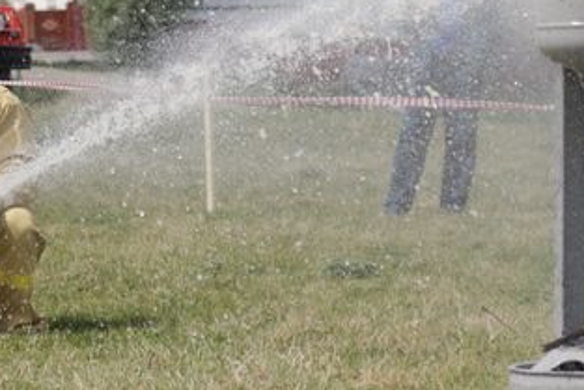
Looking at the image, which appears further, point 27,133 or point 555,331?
point 27,133

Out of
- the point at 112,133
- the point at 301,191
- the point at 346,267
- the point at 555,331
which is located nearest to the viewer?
the point at 555,331

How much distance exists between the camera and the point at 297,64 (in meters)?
22.0

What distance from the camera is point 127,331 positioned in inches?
396

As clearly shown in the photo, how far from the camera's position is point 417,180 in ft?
53.3

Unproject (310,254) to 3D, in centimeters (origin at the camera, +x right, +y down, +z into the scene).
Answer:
(11, 36, 1350)

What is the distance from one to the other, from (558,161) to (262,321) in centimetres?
307

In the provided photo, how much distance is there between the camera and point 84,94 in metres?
28.6

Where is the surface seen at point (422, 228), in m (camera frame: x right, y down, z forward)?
(0.88, 0.23, 15.11)

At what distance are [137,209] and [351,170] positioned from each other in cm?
465

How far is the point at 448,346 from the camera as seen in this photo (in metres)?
9.31

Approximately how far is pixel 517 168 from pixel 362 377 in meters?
12.9

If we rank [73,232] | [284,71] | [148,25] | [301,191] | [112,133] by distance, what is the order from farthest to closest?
1. [148,25]
2. [284,71]
3. [301,191]
4. [73,232]
5. [112,133]

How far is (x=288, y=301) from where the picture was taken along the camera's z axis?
11145mm

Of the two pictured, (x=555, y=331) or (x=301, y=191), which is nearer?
(x=555, y=331)

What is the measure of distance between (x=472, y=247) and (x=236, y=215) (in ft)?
9.34

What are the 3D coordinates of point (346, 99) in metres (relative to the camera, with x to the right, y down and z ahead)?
(0.45, -0.80, 18.82)

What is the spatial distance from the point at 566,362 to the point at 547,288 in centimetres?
451

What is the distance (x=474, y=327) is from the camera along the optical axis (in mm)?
9867

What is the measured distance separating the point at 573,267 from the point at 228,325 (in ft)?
9.73

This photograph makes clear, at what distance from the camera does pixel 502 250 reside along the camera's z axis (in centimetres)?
1363

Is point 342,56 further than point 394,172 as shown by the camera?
Yes

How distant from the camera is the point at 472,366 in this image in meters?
8.64
